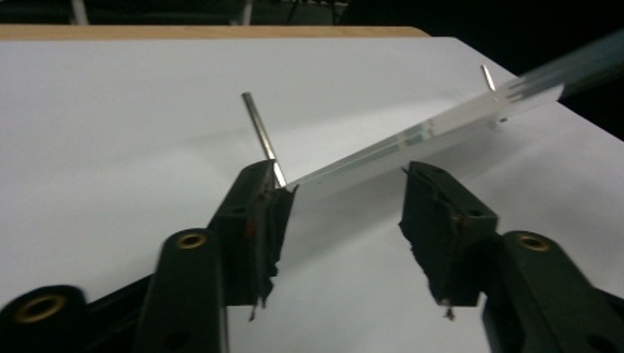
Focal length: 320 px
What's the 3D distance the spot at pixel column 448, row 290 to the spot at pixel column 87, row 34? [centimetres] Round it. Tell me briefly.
I'd say 37 centimeters.
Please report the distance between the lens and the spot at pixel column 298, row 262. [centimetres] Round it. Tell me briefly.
18 centimeters.
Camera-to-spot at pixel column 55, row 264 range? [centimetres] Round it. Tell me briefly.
About 14 centimeters from the camera.
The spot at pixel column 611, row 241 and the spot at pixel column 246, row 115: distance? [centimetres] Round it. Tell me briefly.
Around 34 centimeters.
